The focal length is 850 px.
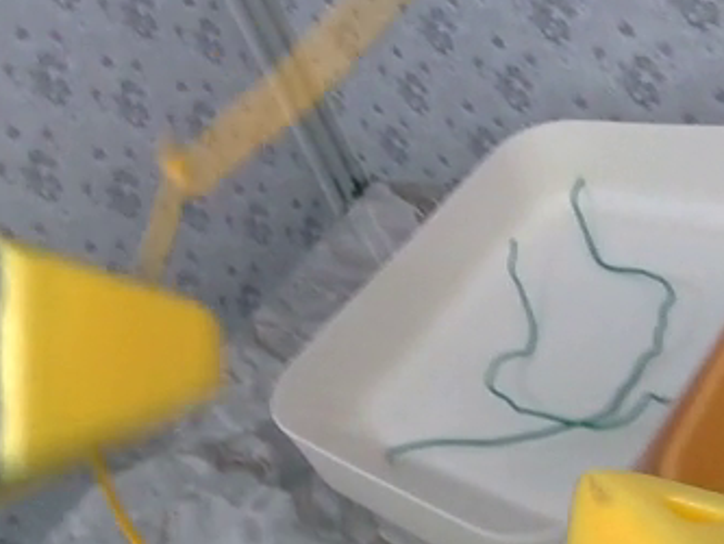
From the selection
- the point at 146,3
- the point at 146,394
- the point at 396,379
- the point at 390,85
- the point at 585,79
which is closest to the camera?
the point at 146,394

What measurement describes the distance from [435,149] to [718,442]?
0.479 meters

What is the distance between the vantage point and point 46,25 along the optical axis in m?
0.712

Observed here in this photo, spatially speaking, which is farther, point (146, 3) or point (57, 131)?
point (146, 3)

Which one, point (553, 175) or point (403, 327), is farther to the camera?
point (553, 175)

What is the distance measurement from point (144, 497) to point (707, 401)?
43.4cm

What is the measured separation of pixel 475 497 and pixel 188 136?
460 millimetres

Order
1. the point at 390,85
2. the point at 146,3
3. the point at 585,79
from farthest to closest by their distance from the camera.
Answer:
the point at 390,85, the point at 146,3, the point at 585,79

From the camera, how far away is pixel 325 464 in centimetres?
56.8

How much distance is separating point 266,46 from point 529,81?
28.8 centimetres

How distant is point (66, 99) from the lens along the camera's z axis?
73.5cm

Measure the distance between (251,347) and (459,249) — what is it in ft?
0.720

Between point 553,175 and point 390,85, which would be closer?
point 553,175

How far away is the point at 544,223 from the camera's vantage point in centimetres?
75.5

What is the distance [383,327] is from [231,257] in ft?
0.918

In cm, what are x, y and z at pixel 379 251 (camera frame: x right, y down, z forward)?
(1.5, -2.1, 83.7)

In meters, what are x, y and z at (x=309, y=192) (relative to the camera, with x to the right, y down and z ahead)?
(-0.061, -0.091, 0.971)

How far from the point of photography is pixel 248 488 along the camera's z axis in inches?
25.84

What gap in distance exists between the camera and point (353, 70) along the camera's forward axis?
0.876 meters

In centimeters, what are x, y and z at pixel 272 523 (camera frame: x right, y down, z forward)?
(-6.5, 17.9, 62.0)

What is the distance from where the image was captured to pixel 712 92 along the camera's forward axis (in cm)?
66.8

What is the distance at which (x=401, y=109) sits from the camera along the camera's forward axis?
2.879 feet

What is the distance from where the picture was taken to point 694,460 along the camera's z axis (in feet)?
1.510
